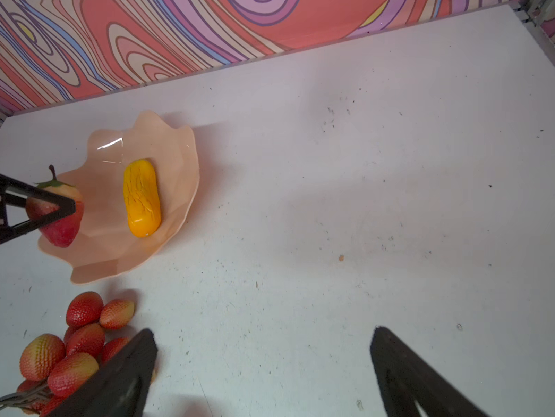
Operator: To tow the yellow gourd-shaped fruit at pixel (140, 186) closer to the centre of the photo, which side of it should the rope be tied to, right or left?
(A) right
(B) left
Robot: (A) right
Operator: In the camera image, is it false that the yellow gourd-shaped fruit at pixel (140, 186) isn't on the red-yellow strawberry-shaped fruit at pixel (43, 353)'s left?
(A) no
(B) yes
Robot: (A) no
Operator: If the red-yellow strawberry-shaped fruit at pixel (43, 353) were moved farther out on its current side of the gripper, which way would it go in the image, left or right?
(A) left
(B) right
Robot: (A) left
